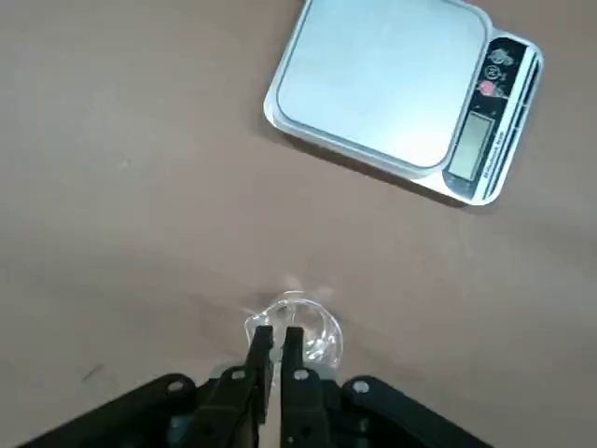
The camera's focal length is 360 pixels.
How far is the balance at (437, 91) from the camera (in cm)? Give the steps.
Real size ≈ 19.9 cm
Opposite edges: (292, 35), (523, 125)
Apparent size = √((523 − 292)² + (125 − 35)²) = 248 px
Depth = focal length × real size / apparent size = 360 × 19.9 / 248 = 28.9 cm
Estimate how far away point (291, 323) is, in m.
0.296
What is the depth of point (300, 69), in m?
0.275
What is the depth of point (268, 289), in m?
0.300
